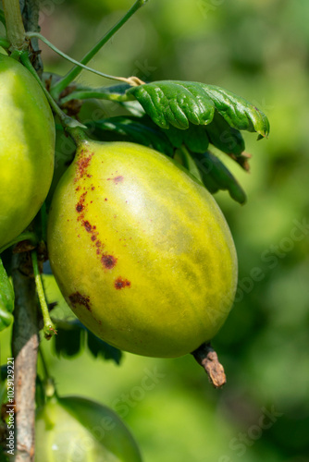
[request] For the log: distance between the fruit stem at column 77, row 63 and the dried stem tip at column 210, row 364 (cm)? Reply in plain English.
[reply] A string stretched from the fruit stem at column 77, row 63 to the dried stem tip at column 210, row 364 would measure 3.6 cm.
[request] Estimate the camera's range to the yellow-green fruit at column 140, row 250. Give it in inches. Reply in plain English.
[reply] The distance between the lens and the yellow-green fruit at column 140, row 250 is 3.4 in.
